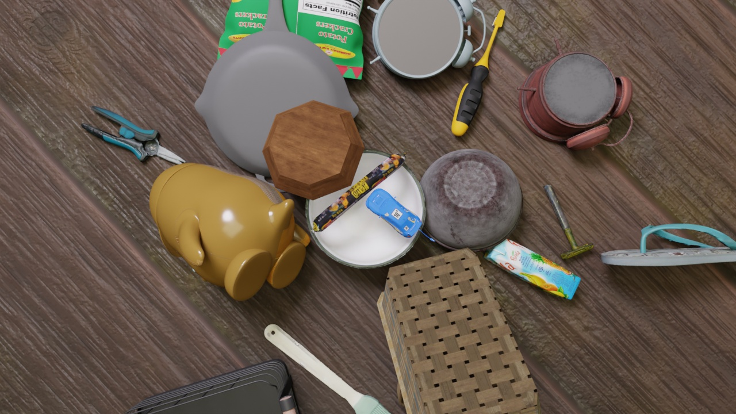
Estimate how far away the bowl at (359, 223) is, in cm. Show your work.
Endpoints: (322, 252), (413, 174)
Actual size ≈ 16.0 cm
Size in the image = √((413 - 322)² + (252 - 174)²) = 120 px
Focal length ≈ 530 px
Depth = focal length · actual size / size in the image = 530 · 16.0 / 120 = 70.7 cm
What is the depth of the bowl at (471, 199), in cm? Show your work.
Endpoints: (424, 199), (522, 199)
Actual size ≈ 12.8 cm
Size in the image = 522 - 424 = 98 px
Depth = focal length · actual size / size in the image = 530 · 12.8 / 98 = 69.2 cm
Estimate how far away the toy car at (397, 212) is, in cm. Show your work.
Endpoints: (370, 194), (417, 231)
Actual size ≈ 7.2 cm
Size in the image = √((417 - 370)² + (231 - 194)²) = 60 px
Depth = focal length · actual size / size in the image = 530 · 7.2 / 60 = 63.6 cm
